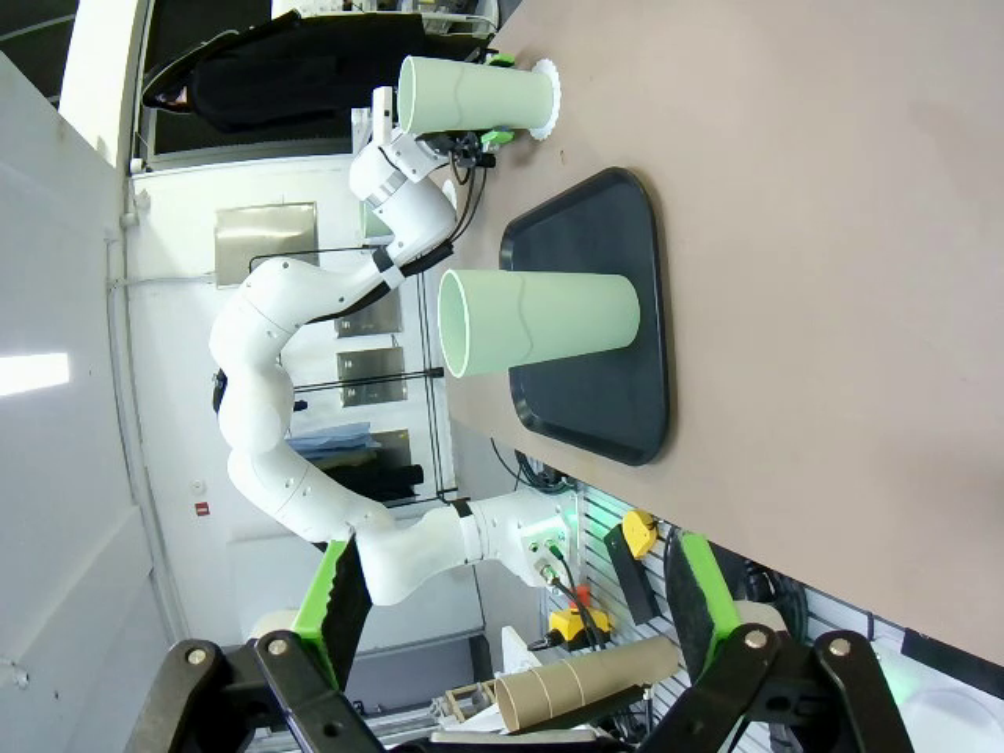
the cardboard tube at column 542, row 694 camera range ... 64.8 cm
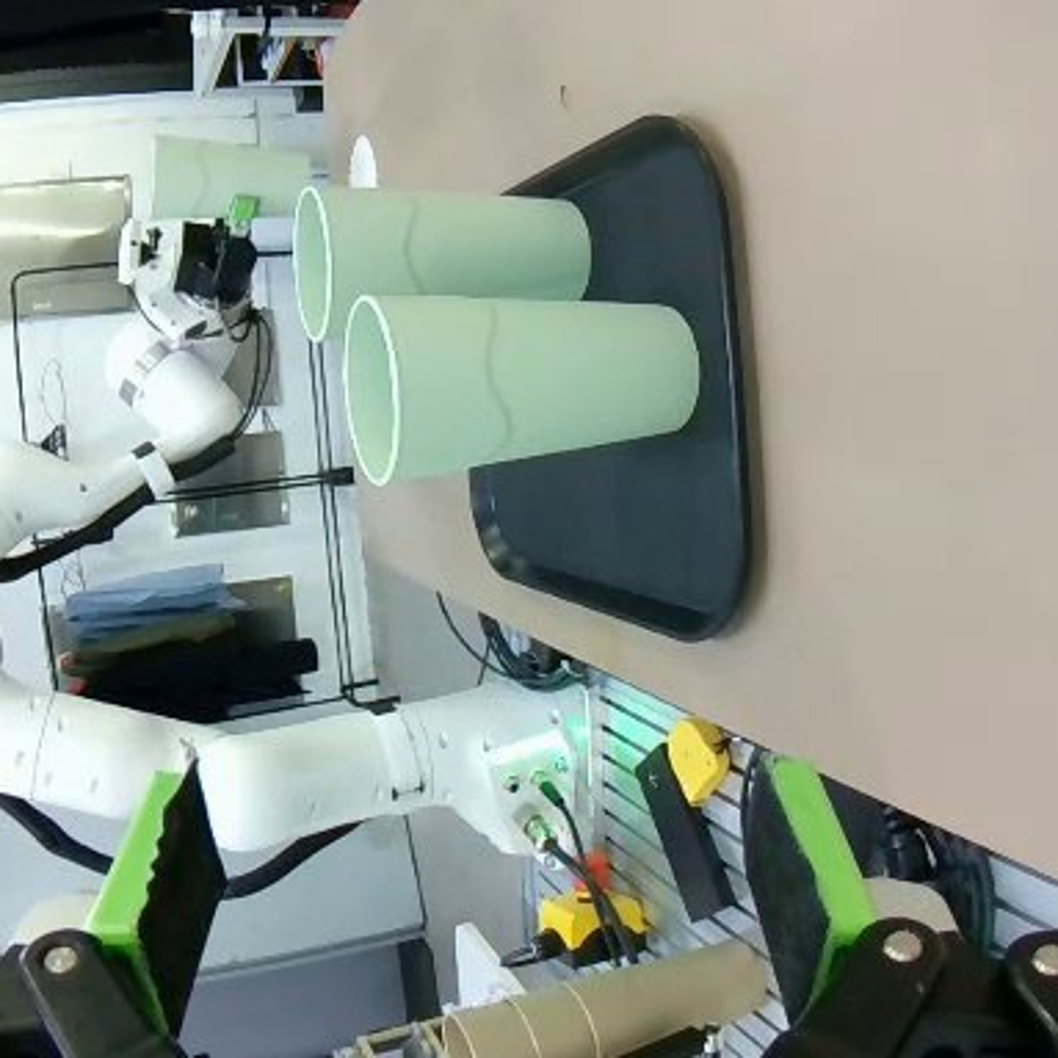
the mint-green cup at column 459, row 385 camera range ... 42.5 cm
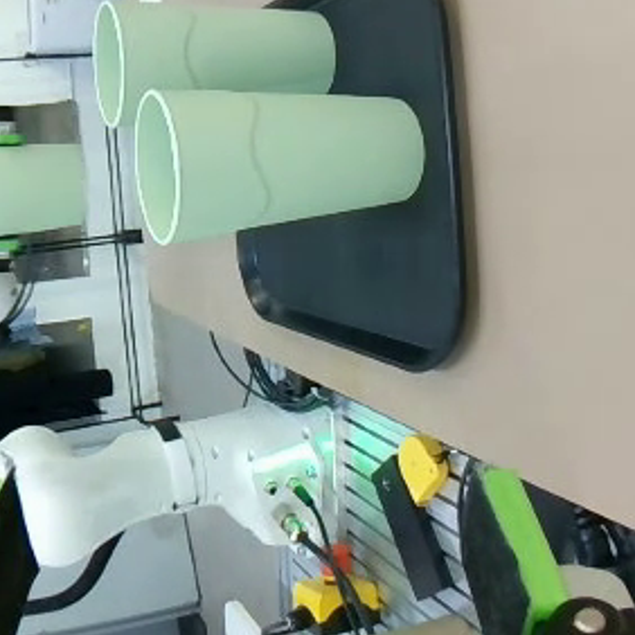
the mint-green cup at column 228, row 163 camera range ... 42.5 cm
